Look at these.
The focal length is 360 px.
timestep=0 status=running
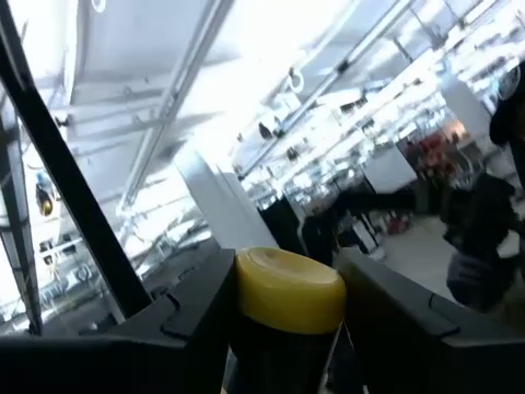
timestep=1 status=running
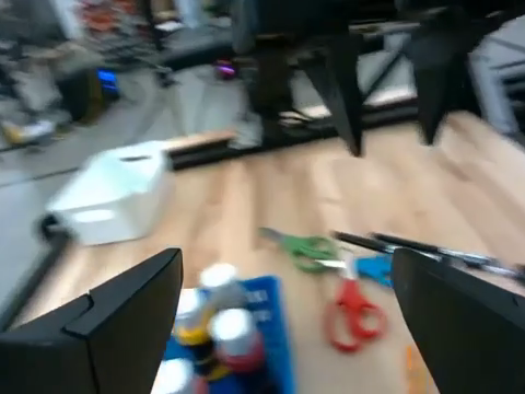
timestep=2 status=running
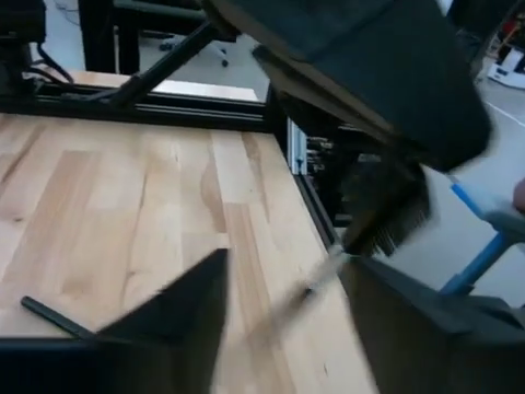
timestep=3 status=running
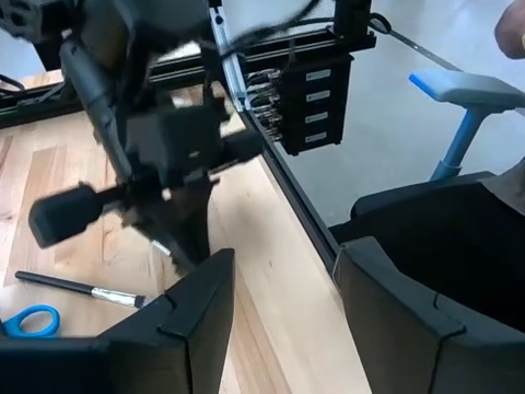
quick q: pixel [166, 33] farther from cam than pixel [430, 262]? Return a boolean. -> false
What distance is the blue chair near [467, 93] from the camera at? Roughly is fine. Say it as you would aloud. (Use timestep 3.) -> two feet
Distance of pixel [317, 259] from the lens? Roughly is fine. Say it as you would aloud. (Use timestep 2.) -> one foot
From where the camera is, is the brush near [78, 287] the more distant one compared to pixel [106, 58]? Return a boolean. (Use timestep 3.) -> true
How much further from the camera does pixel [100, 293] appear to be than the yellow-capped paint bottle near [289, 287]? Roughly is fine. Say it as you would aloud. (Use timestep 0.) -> seventeen feet
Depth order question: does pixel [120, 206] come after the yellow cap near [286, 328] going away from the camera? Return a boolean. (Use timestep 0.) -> true
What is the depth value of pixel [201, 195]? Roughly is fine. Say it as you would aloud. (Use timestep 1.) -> two feet
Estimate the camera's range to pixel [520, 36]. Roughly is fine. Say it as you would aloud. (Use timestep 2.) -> thirteen feet
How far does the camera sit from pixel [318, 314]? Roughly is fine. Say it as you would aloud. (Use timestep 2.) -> one foot
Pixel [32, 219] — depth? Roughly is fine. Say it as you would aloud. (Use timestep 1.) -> nine feet
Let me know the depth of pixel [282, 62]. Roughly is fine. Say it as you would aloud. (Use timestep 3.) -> two feet
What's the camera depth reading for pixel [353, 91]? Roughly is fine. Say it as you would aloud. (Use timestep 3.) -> seven feet
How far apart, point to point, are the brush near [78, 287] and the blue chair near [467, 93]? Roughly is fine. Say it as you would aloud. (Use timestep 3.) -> two feet
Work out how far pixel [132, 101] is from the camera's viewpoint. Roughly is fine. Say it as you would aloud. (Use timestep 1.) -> fifteen feet
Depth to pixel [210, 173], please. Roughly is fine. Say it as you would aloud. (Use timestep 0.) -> thirteen feet
